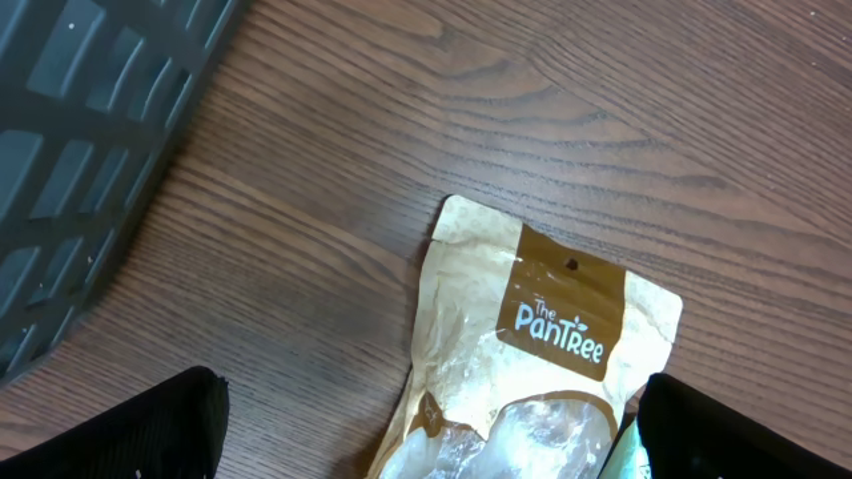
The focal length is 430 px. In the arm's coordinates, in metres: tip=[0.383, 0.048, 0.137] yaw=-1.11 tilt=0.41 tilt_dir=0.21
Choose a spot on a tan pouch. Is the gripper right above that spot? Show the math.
Tan pouch: at (546, 327)
Spot straight below the gripper: (397, 286)
Offset right in the image: about 0.073 m
Offset up in the image: about -0.015 m
Image right, in the arm's axes = (cos(yaw), sin(yaw)) = (cos(-1.11), sin(-1.11)) = (0.445, -0.896)
Image up, in the arm's axes = (-sin(yaw), cos(yaw)) = (0.896, 0.445)
Move = offset right * image right + offset up * image up = 0.073 * (0.445, -0.896) + (-0.015) * (0.896, 0.445) = (0.019, -0.072) m
New position = tip + move = (0.383, 0.048) + (0.019, -0.072) = (0.402, -0.024) m
Length of the move = sqrt(0.019^2 + (-0.072)^2) = 0.074 m
Lined up (within 0.02 m)? 0.074 >= 0.02, so no
